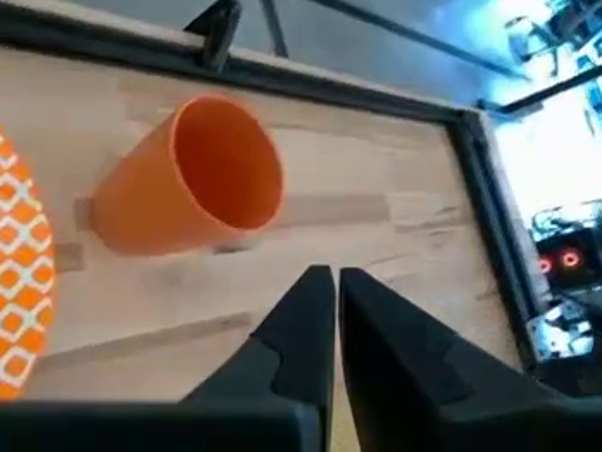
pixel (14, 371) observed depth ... 266 millimetres.
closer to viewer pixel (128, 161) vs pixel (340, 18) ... Pixel (128, 161).
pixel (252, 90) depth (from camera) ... 484 millimetres.
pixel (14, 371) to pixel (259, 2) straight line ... 1922 millimetres.
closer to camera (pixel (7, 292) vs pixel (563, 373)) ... Pixel (7, 292).
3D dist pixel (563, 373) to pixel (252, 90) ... 527 millimetres.
